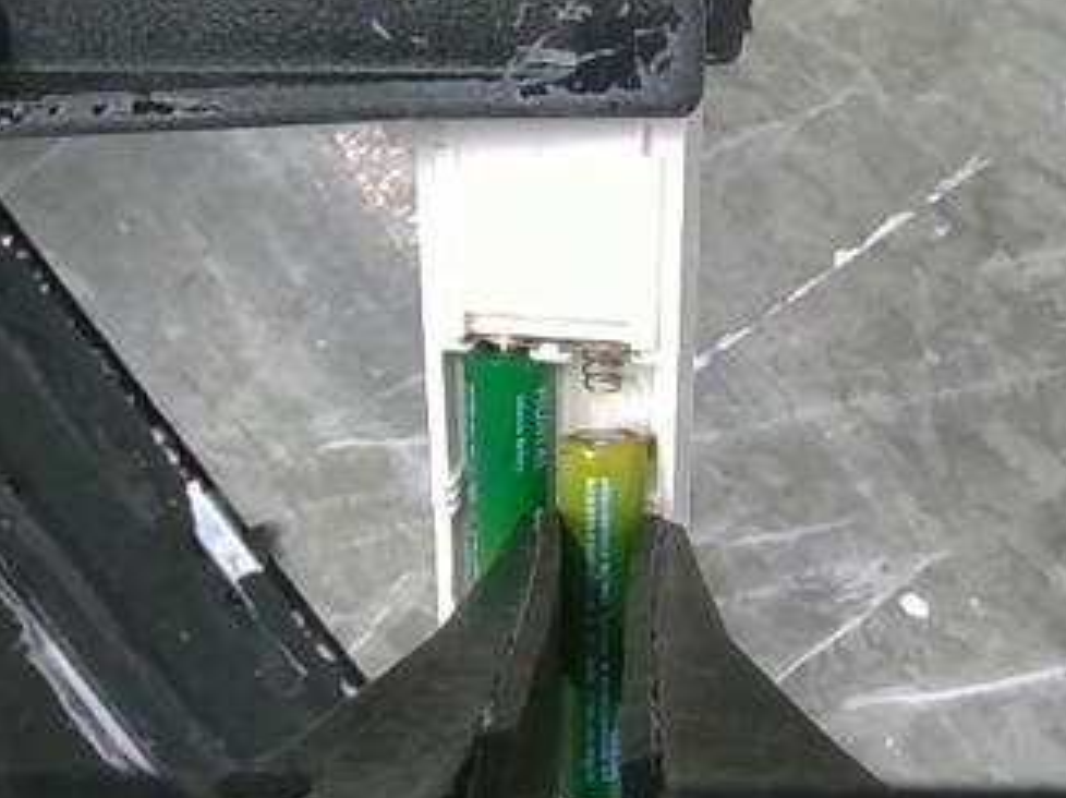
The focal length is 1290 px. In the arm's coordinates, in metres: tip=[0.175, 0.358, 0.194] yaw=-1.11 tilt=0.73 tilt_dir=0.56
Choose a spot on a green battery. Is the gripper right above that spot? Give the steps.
Green battery: at (508, 394)
Spot straight below the gripper: (700, 353)
Gap right in the image ≈ -0.010 m
Gap up in the image ≈ 0.018 m (as if seen from straight overhead; perspective puts the point's pixel below the landing spot)
Image right, in the arm's axes = (cos(yaw), sin(yaw)) = (cos(-1.11), sin(-1.11)) = (0.445, -0.896)
Image up, in the arm's axes = (-sin(yaw), cos(yaw)) = (0.896, 0.445)
Move = gap right × image right + gap up × image up = -0.010 × (0.445, -0.896) + 0.018 × (0.896, 0.445) = (0.012, 0.017) m
Goal = tip + move = (0.175, 0.358) + (0.012, 0.017) = (0.187, 0.375) m
Distance to move = √(0.012² + 0.017²) = 0.021 m
Lined up (within 0.02 m)? 0.021 ≥ 0.02, so no
